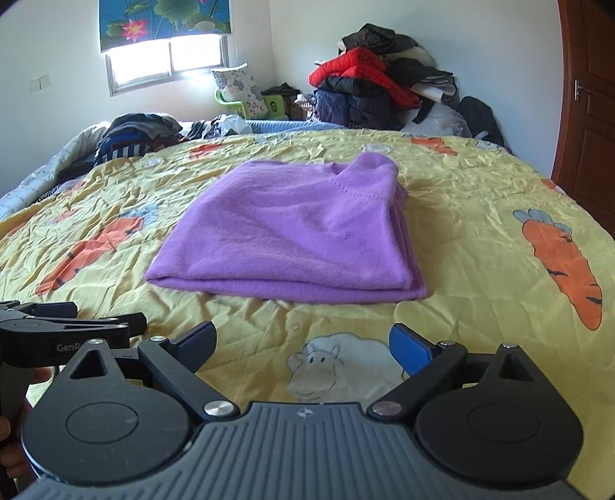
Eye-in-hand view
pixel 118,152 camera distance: 0.710 m
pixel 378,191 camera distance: 0.248 m
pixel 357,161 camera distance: 0.320 m
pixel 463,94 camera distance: 1.496 m
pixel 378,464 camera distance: 0.040 m
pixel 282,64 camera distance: 2.387 m
